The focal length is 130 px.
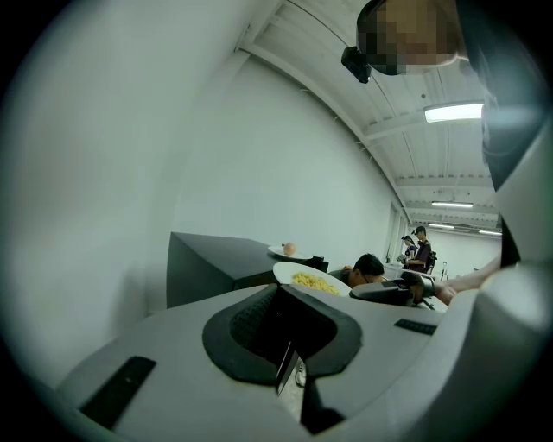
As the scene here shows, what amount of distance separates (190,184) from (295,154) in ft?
3.010

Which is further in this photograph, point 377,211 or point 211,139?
point 377,211

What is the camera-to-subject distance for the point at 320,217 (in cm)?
134.4

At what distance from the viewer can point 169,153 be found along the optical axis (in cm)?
62.2

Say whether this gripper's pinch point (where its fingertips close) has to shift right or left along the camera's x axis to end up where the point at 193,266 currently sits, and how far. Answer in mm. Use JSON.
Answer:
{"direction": "left", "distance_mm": 183}

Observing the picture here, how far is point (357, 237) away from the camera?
71.87 inches

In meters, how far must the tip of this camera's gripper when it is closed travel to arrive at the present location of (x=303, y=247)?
1.188

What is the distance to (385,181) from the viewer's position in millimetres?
2428

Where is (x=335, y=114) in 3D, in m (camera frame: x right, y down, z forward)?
(0.824, -1.502, 1.446)

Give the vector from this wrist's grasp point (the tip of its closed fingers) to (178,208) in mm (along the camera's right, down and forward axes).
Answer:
(-616, -128, 582)

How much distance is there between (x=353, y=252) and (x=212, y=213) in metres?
1.957

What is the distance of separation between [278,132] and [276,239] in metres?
0.945

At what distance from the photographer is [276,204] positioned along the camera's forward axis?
1065 millimetres

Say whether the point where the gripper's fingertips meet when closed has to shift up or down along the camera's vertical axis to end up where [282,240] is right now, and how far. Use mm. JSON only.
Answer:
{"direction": "down", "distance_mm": 119}

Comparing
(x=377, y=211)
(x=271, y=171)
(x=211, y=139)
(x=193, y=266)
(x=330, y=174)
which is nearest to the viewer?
(x=193, y=266)

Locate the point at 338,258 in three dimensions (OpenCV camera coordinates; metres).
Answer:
(0.804, 0.501, 1.590)

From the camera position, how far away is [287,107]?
105.5 centimetres

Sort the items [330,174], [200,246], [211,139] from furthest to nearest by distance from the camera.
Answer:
[330,174]
[211,139]
[200,246]

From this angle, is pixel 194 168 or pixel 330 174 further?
pixel 330 174

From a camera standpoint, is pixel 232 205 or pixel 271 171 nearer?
pixel 232 205

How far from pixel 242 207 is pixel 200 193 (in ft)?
0.991

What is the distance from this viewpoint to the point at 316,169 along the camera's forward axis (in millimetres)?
1281

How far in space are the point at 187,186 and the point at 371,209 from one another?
2.601 m

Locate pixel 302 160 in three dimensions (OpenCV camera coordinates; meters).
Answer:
(0.248, -0.586, 1.181)

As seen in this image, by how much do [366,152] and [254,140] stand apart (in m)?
2.138

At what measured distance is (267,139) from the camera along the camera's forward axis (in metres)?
0.977

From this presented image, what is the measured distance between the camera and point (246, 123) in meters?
0.874
